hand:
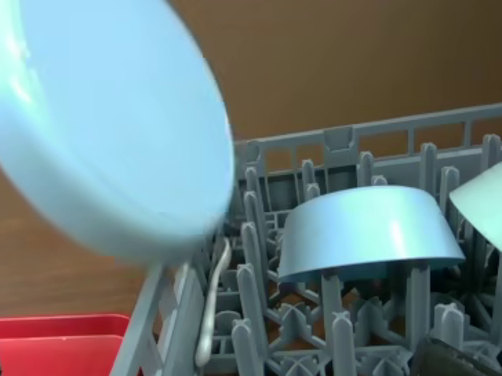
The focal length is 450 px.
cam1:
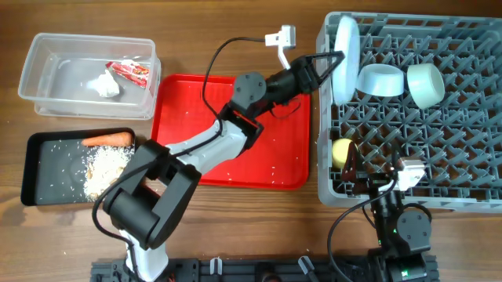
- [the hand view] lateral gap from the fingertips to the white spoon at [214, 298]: 11 mm right
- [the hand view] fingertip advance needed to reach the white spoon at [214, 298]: 216 mm
